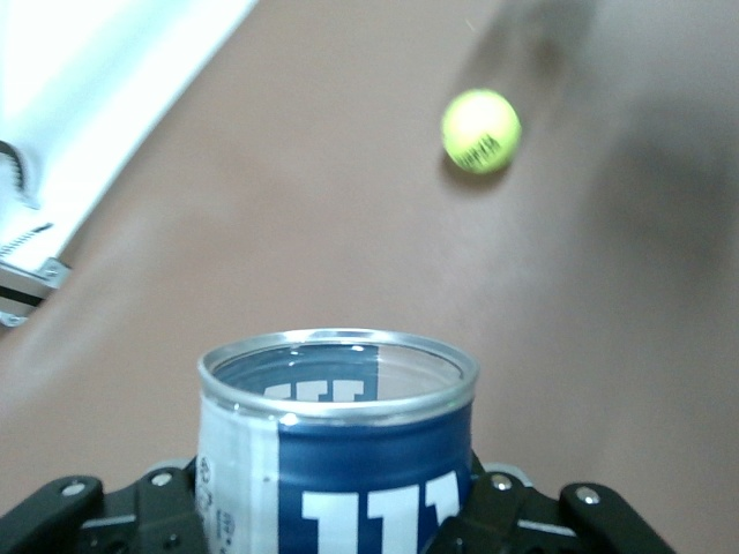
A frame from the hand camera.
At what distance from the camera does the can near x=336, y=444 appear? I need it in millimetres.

86 mm.

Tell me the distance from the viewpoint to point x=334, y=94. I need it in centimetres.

Around 49.5 cm.

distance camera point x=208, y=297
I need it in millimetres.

Looks like 441 mm.

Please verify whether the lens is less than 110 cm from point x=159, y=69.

yes

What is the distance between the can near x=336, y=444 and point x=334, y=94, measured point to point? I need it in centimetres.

About 47.5 cm, straight-line.

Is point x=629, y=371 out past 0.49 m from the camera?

no

